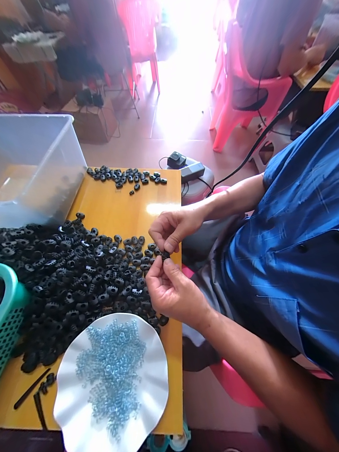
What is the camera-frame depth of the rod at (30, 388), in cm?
26.1
